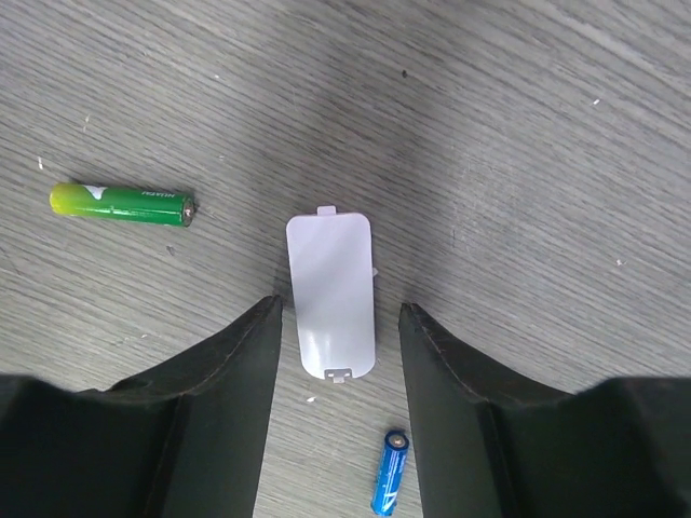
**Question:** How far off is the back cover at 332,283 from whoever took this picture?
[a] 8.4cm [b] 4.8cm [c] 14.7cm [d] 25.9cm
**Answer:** c

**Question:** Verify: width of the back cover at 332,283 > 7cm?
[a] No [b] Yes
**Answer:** a

